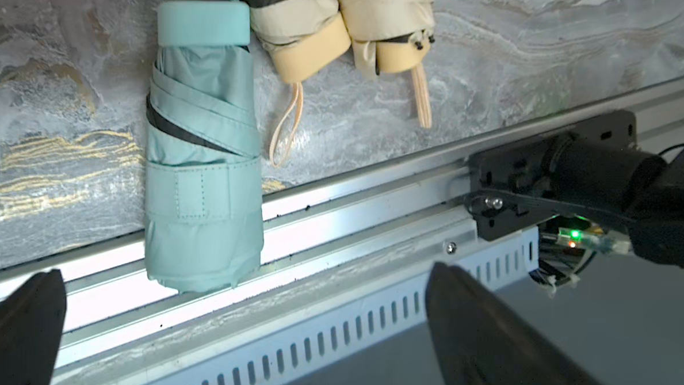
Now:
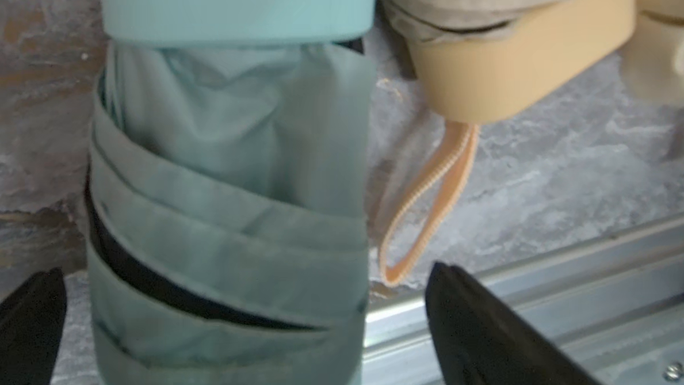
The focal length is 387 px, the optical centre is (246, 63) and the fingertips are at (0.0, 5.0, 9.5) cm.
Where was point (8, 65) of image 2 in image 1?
[113, 64]
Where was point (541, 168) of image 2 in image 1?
[347, 119]
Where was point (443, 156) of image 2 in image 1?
[290, 101]
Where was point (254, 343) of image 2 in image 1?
[214, 156]
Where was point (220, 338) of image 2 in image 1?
[201, 153]
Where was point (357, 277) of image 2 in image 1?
[253, 138]
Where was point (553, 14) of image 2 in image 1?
[313, 37]
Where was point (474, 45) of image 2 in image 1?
[287, 49]
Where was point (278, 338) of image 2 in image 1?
[223, 155]
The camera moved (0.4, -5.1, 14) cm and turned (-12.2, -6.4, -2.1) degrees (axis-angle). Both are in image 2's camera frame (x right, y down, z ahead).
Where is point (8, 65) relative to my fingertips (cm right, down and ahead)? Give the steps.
Match in image 1: (113, 64)
Lens distortion: small
Corrected for the turn = (113, 64) rotated by (12.2, 6.4, 2.1) degrees = (159, -23)
Parallax in x = 159 - 8 = 151 px
Pixels from centre = 159 - 246 = -87 px
Depth = (focal length * move right - pixels from centre * move ahead) / parallax = (387 * 0.4 - (-87) * 14) / 151 = (154.8 - (-1218)) / 151 = 1372.8 / 151 = 9.1 cm
Right of the camera = (x - centre x) * depth / focal length = (8 - 246) * 9.1 / 387 = -5.6 cm
Down from the camera = (y - centre y) * depth / focal length = (65 - 63) * 9.1 / 387 = 0.0 cm
Offset = (right, down, depth) - fingertips = (-5.6, 0.0, 9.1) - (0.0, 5.0, 9.5) = (-5.6, -5.0, -0.4) cm
If I closed now, would that point be between the fingertips? no
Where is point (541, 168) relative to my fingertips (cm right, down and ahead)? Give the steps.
Match in image 1: (347, 119)
Lens distortion: small
Corrected for the turn = (347, 119) rotated by (12.2, 6.4, 2.1) degrees = (393, 41)
Parallax in x = 393 - 541 = -148 px
Pixels from centre = 393 - 246 = 147 px
Depth = (focal length * move right - pixels from centre * move ahead) / parallax = (387 * 0.4 - 147 * 14) / (-148) = (154.8 - 2058) / (-148) = -1903.2 / (-148) = 12.9 cm
Right of the camera ≈ 9.9 cm
Down from the camera ≈ 3.2 cm
Offset = (right, down, depth) - fingertips = (9.9, 3.2, 12.9) - (0.0, 5.0, 9.5) = (9.9, -1.8, 3.4) cm
If I closed now, would that point be between the fingertips? no
